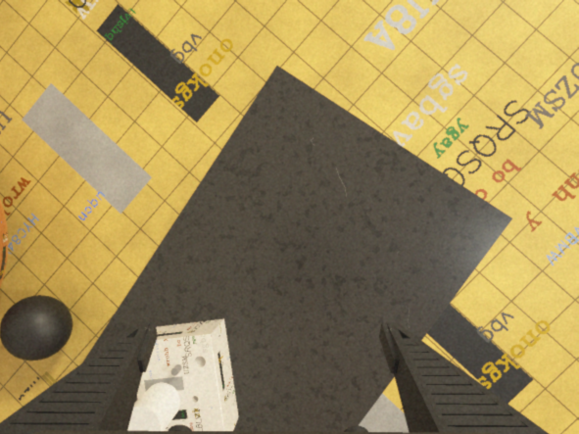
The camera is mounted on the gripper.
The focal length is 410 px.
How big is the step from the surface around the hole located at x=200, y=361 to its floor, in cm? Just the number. 0.4
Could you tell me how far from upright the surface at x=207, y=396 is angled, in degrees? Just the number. 90
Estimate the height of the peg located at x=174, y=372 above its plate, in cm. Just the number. 0.9
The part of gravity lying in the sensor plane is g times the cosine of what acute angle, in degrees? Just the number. 87
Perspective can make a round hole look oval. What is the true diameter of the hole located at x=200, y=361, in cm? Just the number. 0.9
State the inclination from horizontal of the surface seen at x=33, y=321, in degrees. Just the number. 38
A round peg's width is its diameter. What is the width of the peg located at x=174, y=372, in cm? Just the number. 0.6
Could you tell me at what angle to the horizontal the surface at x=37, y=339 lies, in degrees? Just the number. 37
